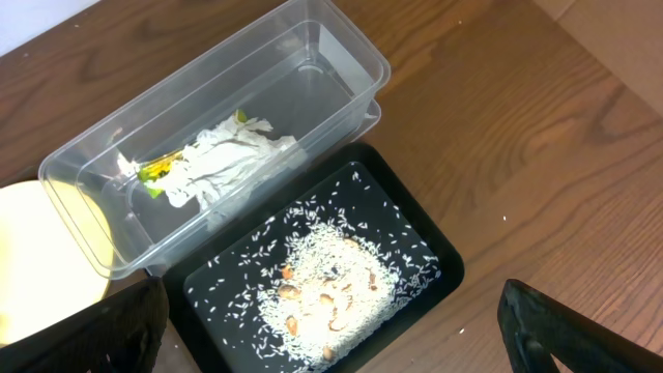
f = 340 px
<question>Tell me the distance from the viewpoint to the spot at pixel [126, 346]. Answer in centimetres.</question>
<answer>8.2 cm</answer>
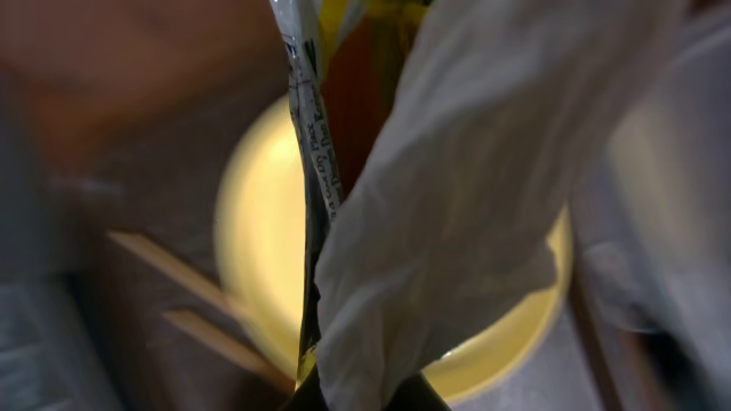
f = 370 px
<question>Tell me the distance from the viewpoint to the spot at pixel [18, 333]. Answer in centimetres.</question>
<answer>22.3 cm</answer>
